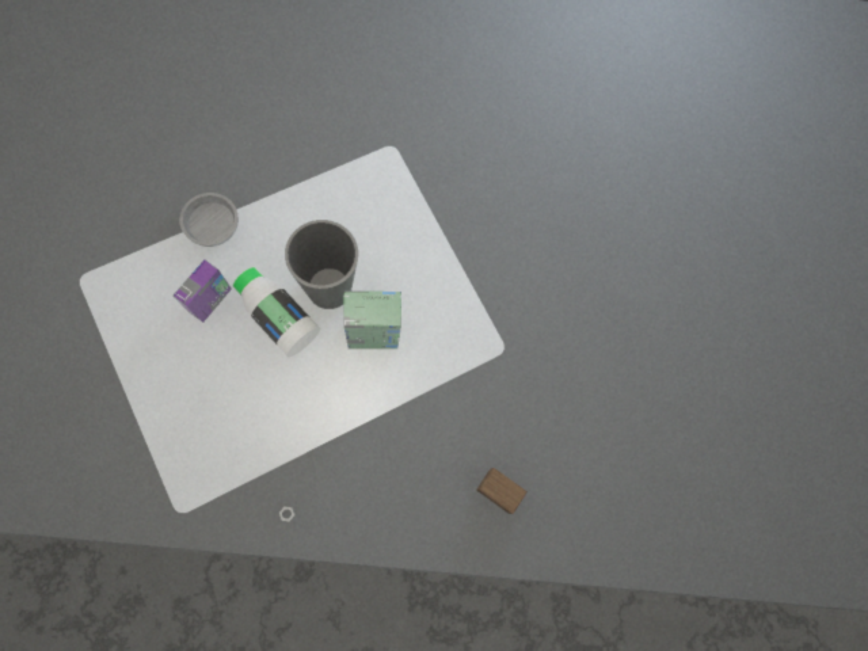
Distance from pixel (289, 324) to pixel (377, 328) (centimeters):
10
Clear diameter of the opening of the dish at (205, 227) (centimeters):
5
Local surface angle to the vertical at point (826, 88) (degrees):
90
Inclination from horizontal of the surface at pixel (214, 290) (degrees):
90
